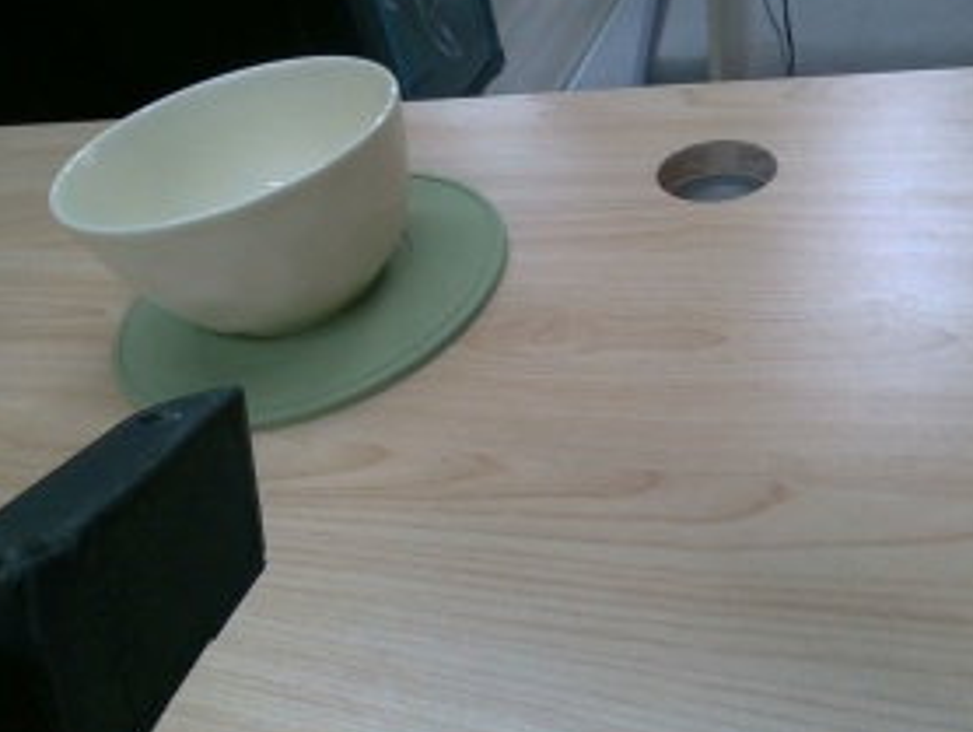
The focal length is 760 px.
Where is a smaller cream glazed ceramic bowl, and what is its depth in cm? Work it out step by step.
Pixel: (225, 239)
Edge pixels: (92, 250), (404, 161)
Span in the image = √((404 − 92)² + (250 − 161)²) = 324 px
Physical span ≈ 9.9 cm
Depth = focal length × physical span / span in the image = 760 × 9.9 / 324 = 23.2 cm
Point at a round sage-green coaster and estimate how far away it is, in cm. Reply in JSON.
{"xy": [313, 373], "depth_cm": 25.8}
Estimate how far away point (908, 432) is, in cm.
20.3
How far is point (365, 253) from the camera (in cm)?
25.8
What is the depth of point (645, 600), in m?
0.18
